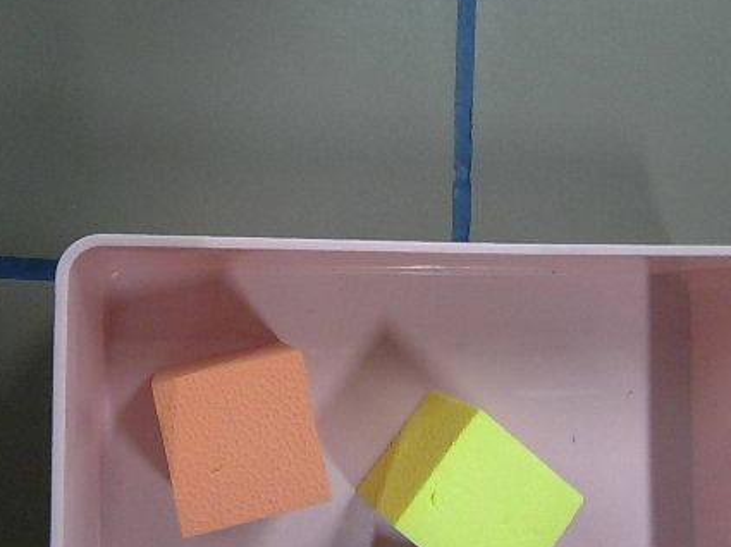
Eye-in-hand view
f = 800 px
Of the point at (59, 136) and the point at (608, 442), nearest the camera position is the point at (59, 136).
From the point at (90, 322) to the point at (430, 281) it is 167 mm.
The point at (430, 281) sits 405 mm from the camera.
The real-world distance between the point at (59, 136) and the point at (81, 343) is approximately 115 mm.
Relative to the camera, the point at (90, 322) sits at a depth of 325 mm.
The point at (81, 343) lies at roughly 299 mm from the camera.
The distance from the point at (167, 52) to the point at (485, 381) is 226 mm.
